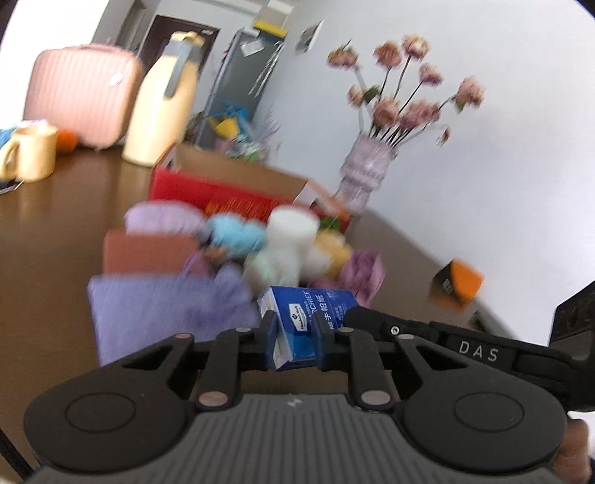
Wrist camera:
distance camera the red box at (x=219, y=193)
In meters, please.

0.383 meters.

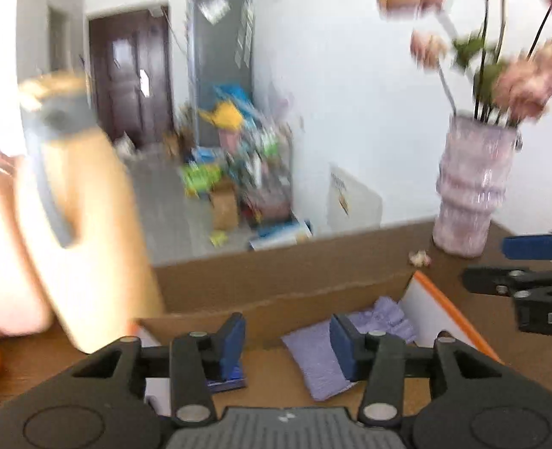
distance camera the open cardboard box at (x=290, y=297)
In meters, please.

0.331 meters.

